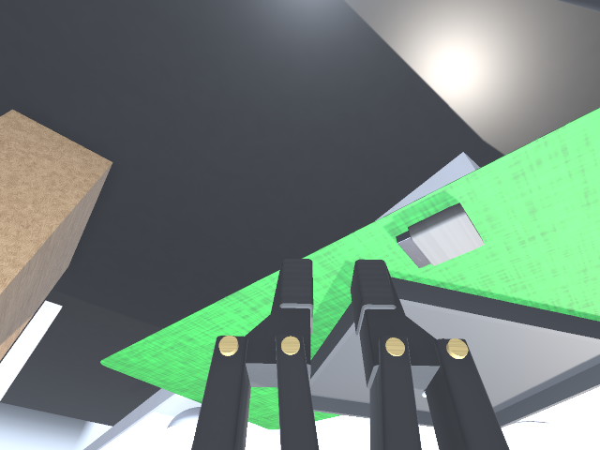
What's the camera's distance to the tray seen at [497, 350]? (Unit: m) Roughly 0.292 m.
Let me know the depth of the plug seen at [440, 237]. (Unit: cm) Looks like 18.8 cm.
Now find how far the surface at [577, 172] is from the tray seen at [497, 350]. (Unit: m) Straight line: 0.190 m.
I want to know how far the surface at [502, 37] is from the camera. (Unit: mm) The surface at [502, 37] sits about 954 mm away.
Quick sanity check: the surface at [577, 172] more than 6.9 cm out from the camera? Yes.
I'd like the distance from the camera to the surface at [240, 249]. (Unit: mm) I'd say 1615 mm.
